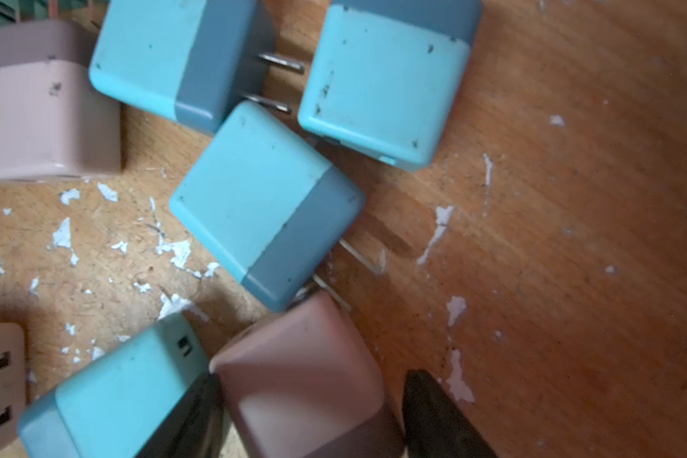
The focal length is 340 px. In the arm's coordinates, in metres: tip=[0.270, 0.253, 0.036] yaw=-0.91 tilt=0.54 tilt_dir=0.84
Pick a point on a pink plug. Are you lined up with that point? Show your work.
Pink plug: at (311, 410)
Where the gripper would land: (314, 390)
Error right in the picture ≈ 0.000 m
Error up in the picture ≈ 0.001 m
Picture right, in the arm's axes = (cos(yaw), sin(yaw)) = (cos(-0.91), sin(-0.91)) = (0.614, -0.790)
Picture up, in the arm's axes = (-sin(yaw), cos(yaw)) = (0.790, 0.614)
Move = error right × picture right + error up × picture up = 0.000 × (0.614, -0.790) + 0.001 × (0.790, 0.614) = (0.001, 0.001) m
Goal = tip + move = (0.270, 0.253) + (0.001, 0.001) = (0.271, 0.254) m
Distance to move = √(0.001² + 0.001²) = 0.001 m
Lined up (within 0.02 m)? 0.001 < 0.02, so yes
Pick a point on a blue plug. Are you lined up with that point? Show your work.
Blue plug: at (115, 406)
Where the gripper would land: (314, 390)
Error right in the picture ≈ -0.059 m
Error up in the picture ≈ -0.007 m
Picture right, in the arm's axes = (cos(yaw), sin(yaw)) = (cos(-0.91), sin(-0.91)) = (0.614, -0.790)
Picture up, in the arm's axes = (-sin(yaw), cos(yaw)) = (0.790, 0.614)
Move = error right × picture right + error up × picture up = -0.059 × (0.614, -0.790) + (-0.007) × (0.790, 0.614) = (-0.042, 0.042) m
Goal = tip + move = (0.270, 0.253) + (-0.042, 0.042) = (0.228, 0.295) m
Distance to move = √((-0.042)² + 0.042²) = 0.059 m
Lined up (within 0.02 m)? 0.059 ≥ 0.02, so no
